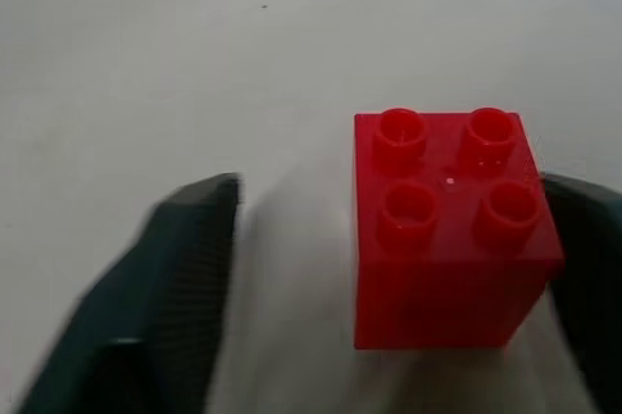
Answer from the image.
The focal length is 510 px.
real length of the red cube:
4.4 centimetres
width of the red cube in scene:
3.0 centimetres
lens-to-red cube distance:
7.9 centimetres
